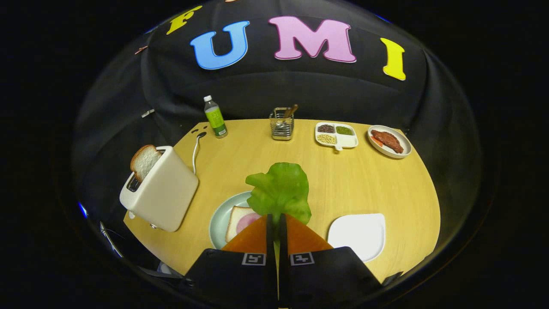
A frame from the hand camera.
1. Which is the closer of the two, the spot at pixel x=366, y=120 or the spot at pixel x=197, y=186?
The spot at pixel x=197, y=186.
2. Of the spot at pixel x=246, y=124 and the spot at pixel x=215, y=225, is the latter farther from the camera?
No.
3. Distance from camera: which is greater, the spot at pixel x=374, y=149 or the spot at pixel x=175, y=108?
The spot at pixel x=175, y=108.
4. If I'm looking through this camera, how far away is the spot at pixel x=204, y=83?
About 22.7 in.
